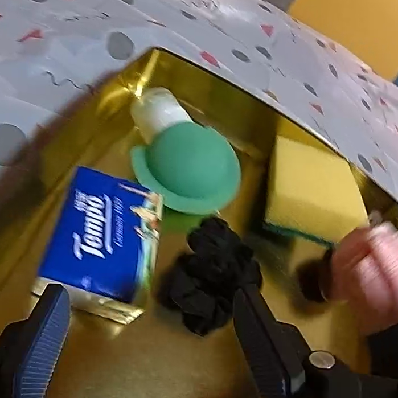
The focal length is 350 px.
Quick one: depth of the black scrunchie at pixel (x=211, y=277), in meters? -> Around 0.177 meters
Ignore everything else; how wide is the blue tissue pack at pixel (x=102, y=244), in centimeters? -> Around 5.1 centimeters
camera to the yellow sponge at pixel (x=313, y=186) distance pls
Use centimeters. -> Around 22.5 centimeters
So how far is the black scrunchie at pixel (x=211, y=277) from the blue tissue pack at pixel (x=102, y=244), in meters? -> Around 0.059 meters
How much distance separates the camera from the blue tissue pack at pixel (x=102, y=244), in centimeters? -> Around 16.7 centimeters
